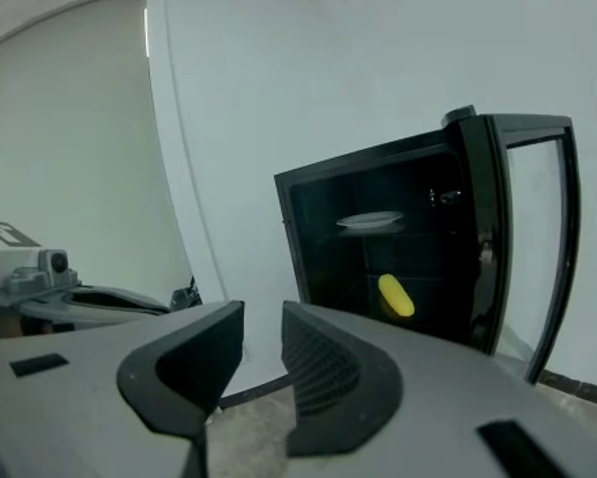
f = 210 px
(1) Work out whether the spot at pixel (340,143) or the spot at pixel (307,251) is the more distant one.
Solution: the spot at pixel (340,143)
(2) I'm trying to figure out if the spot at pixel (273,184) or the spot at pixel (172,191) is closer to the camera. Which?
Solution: the spot at pixel (172,191)
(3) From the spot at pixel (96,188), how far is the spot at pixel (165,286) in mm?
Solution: around 612 millimeters
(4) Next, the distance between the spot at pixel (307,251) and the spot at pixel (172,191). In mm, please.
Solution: around 574 millimeters
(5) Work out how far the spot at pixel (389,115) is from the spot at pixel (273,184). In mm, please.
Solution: around 671 millimeters
